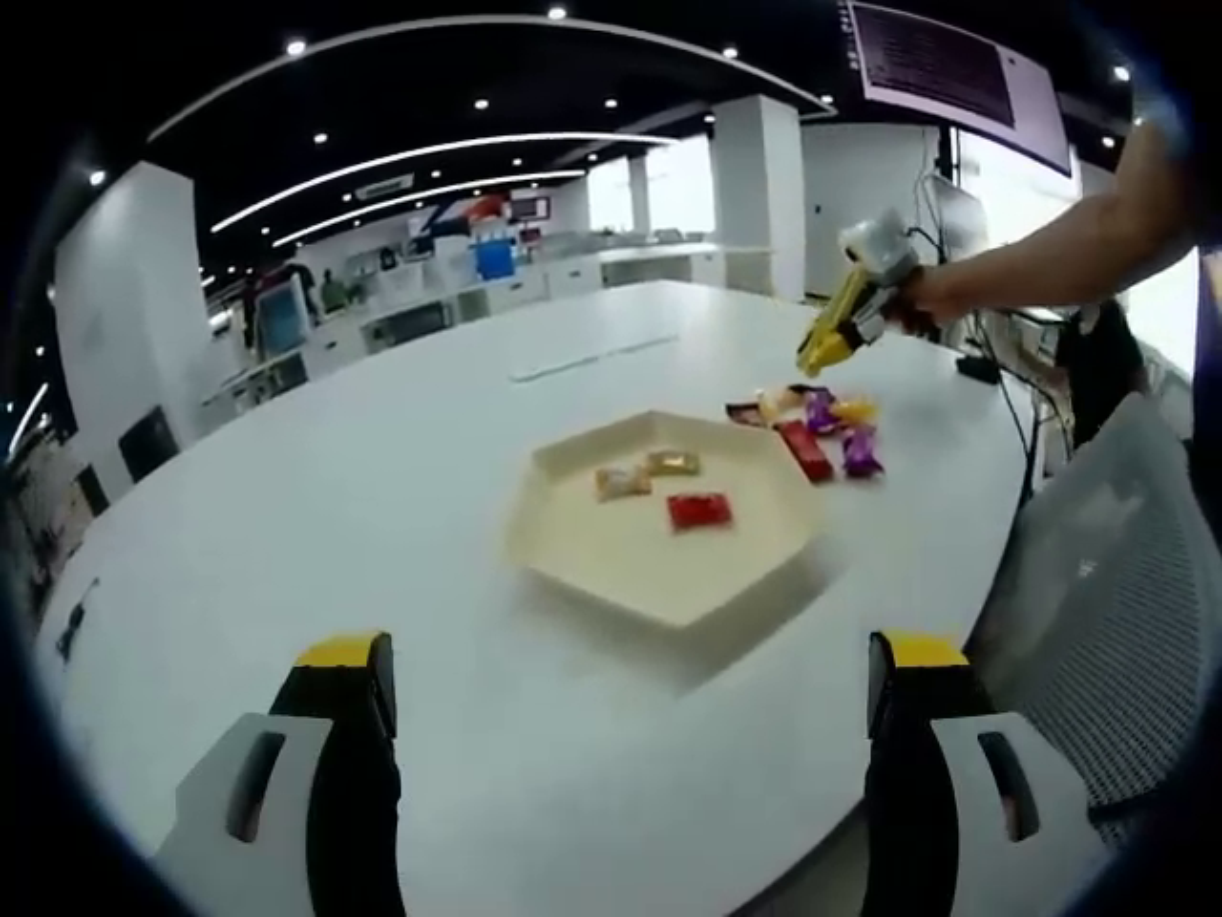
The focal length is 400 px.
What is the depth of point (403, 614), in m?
0.22
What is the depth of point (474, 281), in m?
2.26
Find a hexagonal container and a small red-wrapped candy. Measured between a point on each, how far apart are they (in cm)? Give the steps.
Hexagonal container: pixel (617, 553), depth ≈ 25.6 cm
Small red-wrapped candy: pixel (694, 511), depth ≈ 27.4 cm
Offset in the image plane ≈ 5.8 cm
Depth offset = 27.4 − 25.6 = 1.8 cm
Distance = √(offset in the image plane² + depth offset²) = √(5.8² + 1.8²) = 6.1 cm
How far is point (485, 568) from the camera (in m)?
0.26
